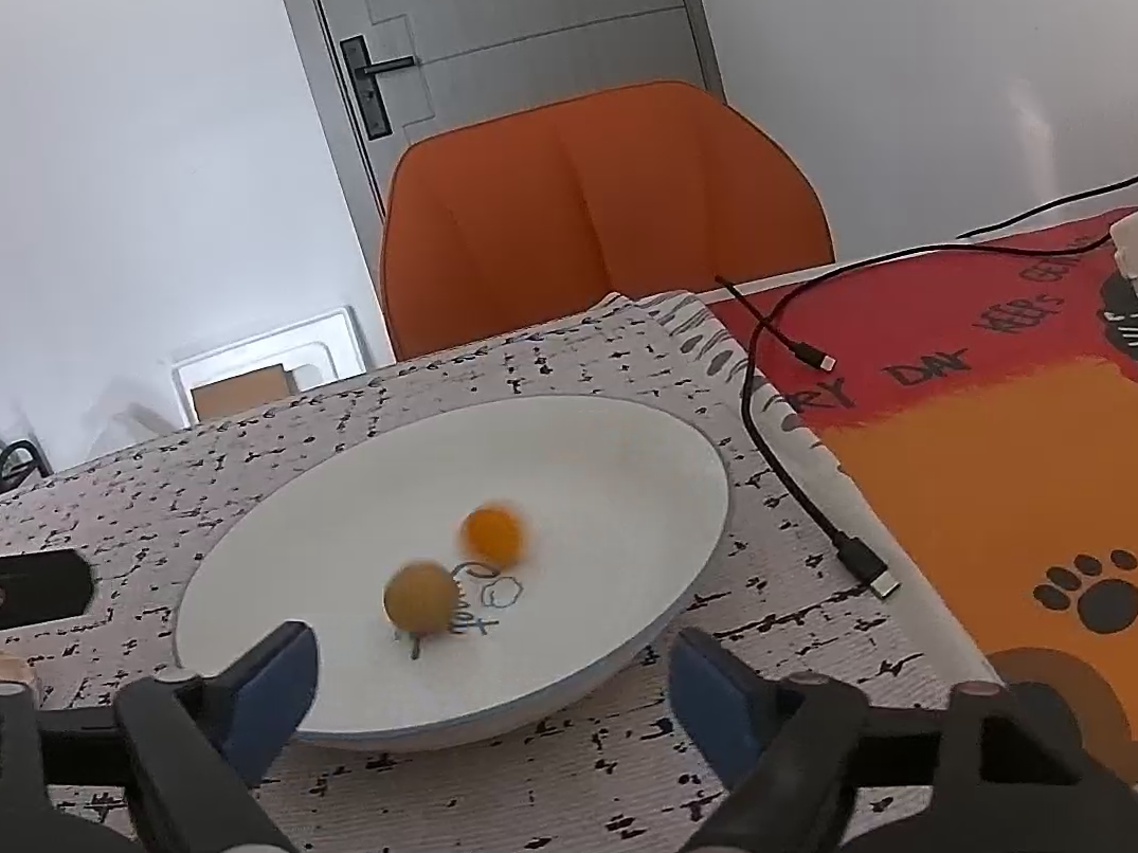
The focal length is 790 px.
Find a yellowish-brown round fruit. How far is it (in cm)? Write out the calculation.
Location: (422, 594)
Endpoints: (410, 633), (431, 562)
Span in pixels = sqrt((431 - 410)**2 + (633 - 562)**2) = 74 px
Real span ~ 2.7 cm
Distance = focal length * real span / span in pixels = 790 * 2.7 / 74 = 28.8 cm
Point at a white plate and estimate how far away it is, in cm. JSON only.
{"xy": [622, 498], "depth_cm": 30.7}
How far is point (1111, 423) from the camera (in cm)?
28.1
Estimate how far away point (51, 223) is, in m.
1.666
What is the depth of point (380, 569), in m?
0.329
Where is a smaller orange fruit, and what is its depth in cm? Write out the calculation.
Location: (493, 532)
Endpoints: (472, 513), (519, 560)
Span in pixels = sqrt((519 - 472)**2 + (560 - 513)**2) = 66 px
Real span ~ 2.6 cm
Distance = focal length * real span / span in pixels = 790 * 2.6 / 66 = 31.1 cm
